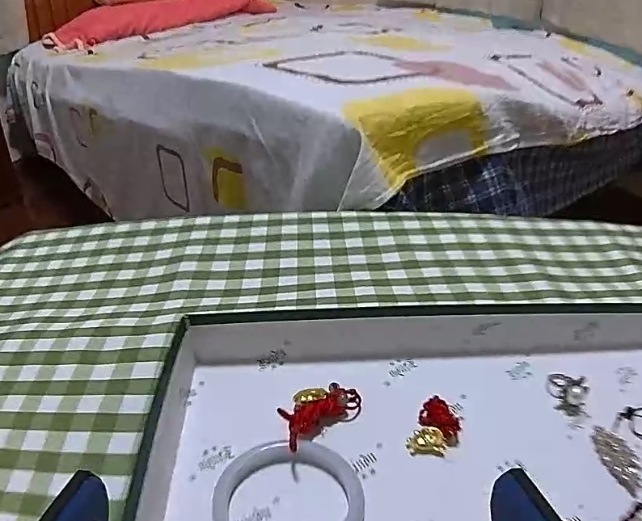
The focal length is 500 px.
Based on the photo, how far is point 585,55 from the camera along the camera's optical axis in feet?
4.07

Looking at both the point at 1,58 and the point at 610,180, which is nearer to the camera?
the point at 610,180

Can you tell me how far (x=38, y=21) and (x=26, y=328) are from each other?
216.9 cm

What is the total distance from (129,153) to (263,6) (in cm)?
144.2

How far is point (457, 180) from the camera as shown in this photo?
2.013 ft

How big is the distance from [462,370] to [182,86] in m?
0.62

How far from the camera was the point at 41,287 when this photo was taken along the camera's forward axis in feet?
1.34

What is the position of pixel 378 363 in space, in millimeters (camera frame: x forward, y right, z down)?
(288, 34, 60)

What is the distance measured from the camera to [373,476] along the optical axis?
0.22 meters

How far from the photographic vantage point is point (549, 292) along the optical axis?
0.37 m

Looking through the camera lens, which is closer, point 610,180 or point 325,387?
point 325,387

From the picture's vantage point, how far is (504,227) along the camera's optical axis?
473 mm

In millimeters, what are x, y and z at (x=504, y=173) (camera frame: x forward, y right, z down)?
(654, 252, -127)

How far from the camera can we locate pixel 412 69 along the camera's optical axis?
71.0 centimetres

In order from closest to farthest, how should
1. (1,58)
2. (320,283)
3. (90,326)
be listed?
(90,326) < (320,283) < (1,58)

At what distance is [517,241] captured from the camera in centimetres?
45.0

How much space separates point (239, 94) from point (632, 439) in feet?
1.86

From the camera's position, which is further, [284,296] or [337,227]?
[337,227]

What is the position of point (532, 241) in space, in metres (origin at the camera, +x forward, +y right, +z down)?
(0.450, 0.202, -0.023)

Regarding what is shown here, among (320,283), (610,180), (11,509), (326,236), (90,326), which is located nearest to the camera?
(11,509)

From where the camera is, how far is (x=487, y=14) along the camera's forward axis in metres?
1.66

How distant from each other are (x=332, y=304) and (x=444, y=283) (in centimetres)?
9.4

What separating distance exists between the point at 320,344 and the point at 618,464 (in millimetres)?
185
